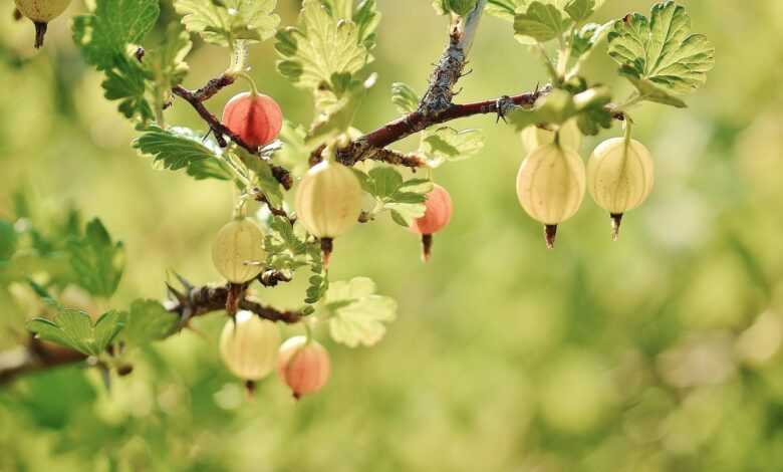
To pick up the gooseberry at [551, 186], how wide is it across (centimetres)? -> 1.4 cm.
How far away does the brown woody branch at [220, 127] sit from the point where this was shot (centimetres)? -> 27.4 cm.
Report the longest visible dimension of the gooseberry at [551, 186]. In centimetres, please. -> 2.2 cm.
How far do you reckon the green serrated leaf at [183, 152] is from the brown woody branch at [220, 127] (centimetres)? -> 1.8 cm.
